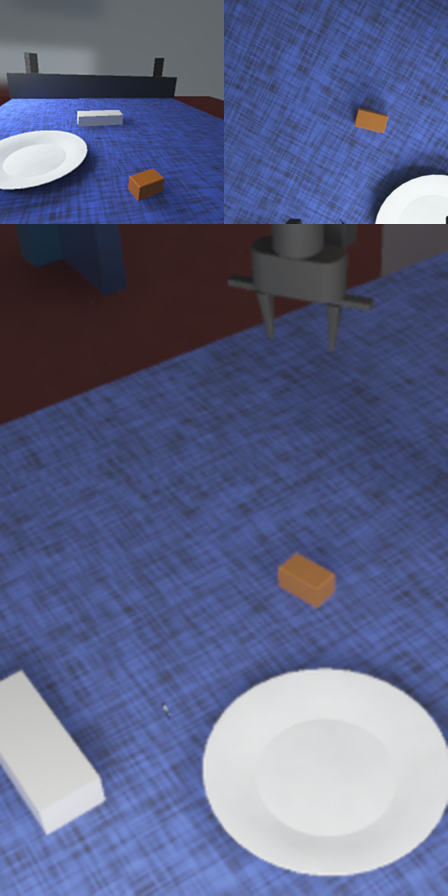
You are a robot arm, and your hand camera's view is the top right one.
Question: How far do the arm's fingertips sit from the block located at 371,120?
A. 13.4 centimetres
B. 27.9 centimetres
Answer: B

